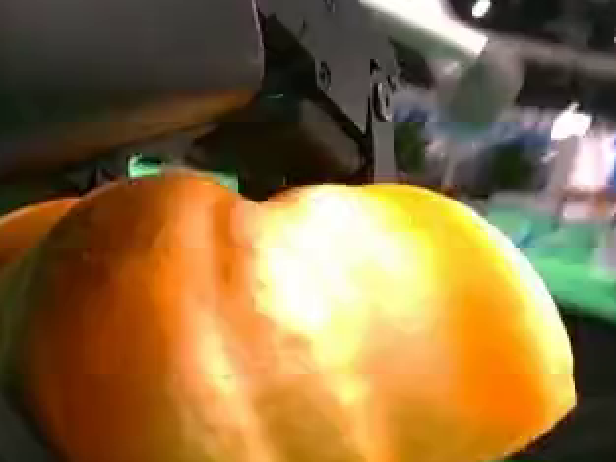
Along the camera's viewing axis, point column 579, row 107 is 5.113 m out.
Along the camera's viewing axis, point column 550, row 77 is 5.130 m out.
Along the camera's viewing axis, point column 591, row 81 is 5.102 m out.
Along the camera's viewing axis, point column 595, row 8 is 5.098 m out.
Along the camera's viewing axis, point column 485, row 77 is 1.484 m out.
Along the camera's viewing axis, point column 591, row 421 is 0.912 m out.
